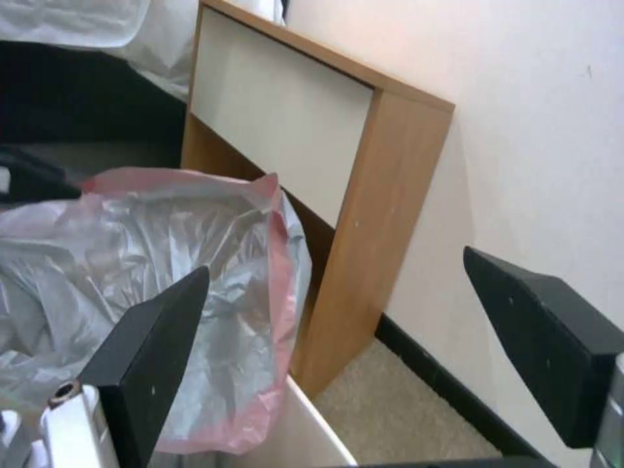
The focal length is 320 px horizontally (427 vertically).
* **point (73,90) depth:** 20.7 inches.
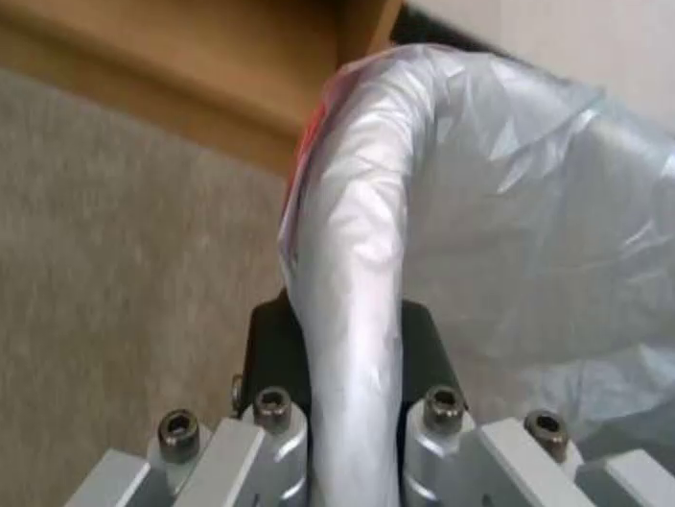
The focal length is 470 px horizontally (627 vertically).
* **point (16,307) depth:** 13.0 inches.
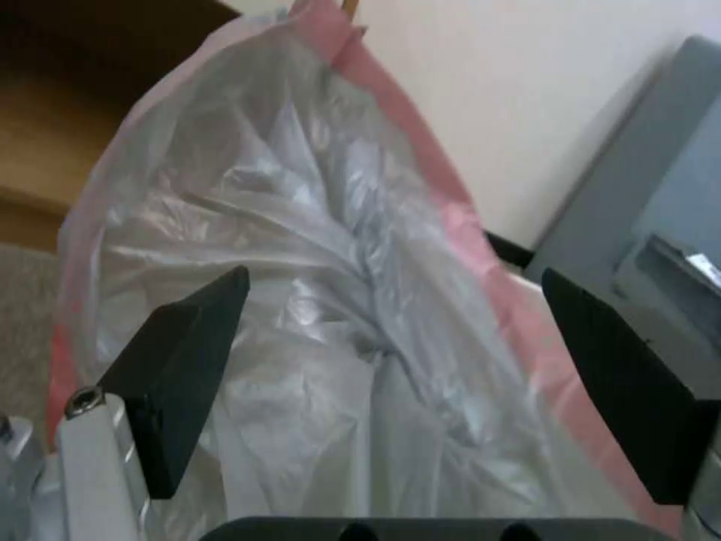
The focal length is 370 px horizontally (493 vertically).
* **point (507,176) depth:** 37.1 inches.
